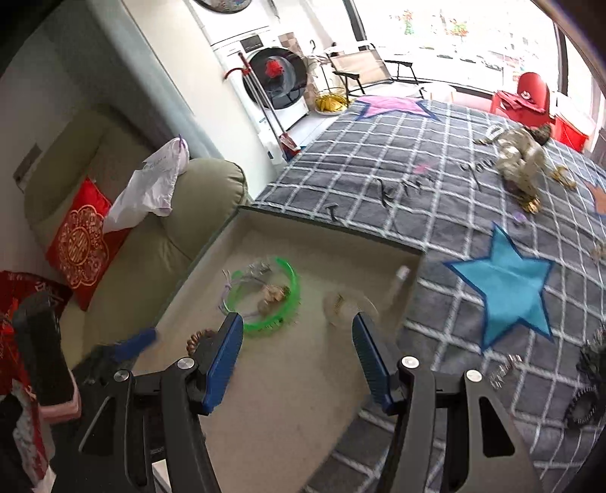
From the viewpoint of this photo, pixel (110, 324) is 462 mm away.
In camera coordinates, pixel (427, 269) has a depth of 181 mm.
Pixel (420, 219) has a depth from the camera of 210 mm.
